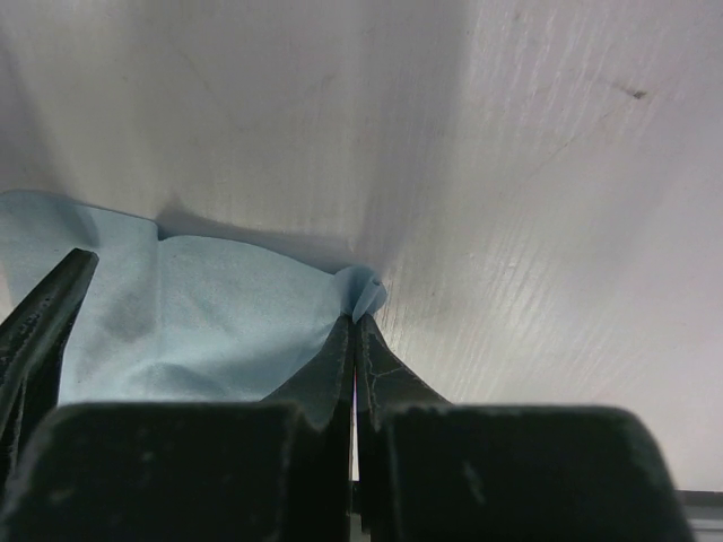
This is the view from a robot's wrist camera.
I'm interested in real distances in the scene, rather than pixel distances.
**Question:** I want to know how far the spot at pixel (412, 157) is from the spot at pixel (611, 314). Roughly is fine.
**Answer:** 0.09 m

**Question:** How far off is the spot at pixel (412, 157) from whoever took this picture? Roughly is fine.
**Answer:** 0.11 m

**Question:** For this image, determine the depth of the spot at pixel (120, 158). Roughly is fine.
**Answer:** 0.11 m

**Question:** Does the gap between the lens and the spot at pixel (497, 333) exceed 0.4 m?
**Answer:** no

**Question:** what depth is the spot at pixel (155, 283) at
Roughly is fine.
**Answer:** 0.14 m

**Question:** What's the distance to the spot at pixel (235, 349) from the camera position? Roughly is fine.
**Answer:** 0.15 m

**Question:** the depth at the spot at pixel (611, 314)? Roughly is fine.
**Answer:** 0.15 m

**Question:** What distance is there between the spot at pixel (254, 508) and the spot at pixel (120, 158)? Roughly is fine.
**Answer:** 0.11 m

